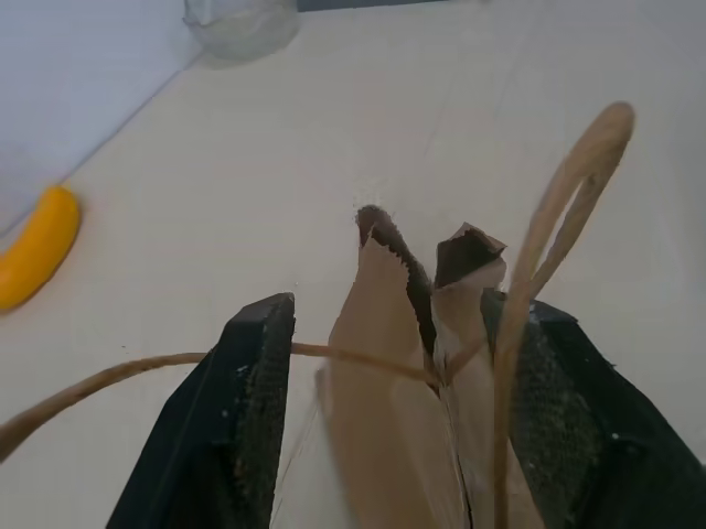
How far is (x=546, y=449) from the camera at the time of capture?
0.073 metres

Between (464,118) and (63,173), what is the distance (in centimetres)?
49.6

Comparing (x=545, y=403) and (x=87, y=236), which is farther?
(x=87, y=236)

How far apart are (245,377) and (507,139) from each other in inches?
14.58

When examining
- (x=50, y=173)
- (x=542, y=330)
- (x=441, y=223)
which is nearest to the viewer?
(x=542, y=330)

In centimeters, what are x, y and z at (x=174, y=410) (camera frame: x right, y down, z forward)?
(-2.7, 2.1, 6.4)

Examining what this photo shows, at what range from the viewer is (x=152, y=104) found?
58.6 cm

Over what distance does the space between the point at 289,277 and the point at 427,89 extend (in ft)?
0.867

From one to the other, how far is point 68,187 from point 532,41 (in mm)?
547

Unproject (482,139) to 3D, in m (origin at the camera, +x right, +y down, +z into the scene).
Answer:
(0.112, -0.112, 0.389)

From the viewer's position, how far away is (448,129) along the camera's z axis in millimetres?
410

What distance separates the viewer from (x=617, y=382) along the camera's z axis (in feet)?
0.219

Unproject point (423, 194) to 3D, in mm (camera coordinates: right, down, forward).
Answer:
(54, -58, 359)

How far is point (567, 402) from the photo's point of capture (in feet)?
0.221

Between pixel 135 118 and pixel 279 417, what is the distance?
61.2 centimetres

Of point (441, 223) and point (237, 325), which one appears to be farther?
point (441, 223)

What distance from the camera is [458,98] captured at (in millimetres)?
438

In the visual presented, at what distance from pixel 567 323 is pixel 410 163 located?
32.7 cm

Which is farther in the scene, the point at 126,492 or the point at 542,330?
the point at 542,330

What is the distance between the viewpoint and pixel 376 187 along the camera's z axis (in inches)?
14.86

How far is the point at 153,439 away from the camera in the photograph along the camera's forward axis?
6.1cm

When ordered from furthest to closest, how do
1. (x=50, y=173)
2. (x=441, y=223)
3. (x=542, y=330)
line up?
(x=50, y=173)
(x=441, y=223)
(x=542, y=330)

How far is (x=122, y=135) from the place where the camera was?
0.557 metres
